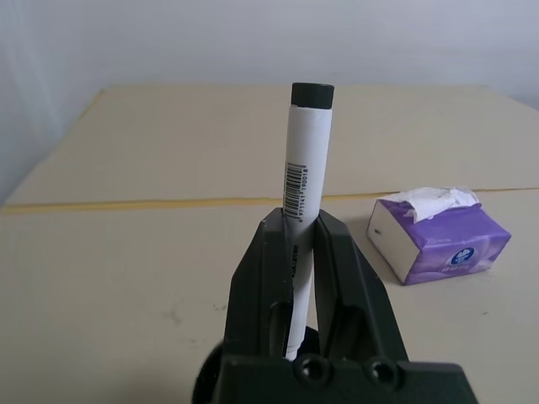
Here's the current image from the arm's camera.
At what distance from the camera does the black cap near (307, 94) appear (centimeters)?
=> approx. 10.7 cm
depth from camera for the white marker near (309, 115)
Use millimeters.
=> approx. 109 mm
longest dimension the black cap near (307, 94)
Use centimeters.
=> approx. 1.4 cm
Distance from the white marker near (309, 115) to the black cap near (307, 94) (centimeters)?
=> approx. 0.7 cm
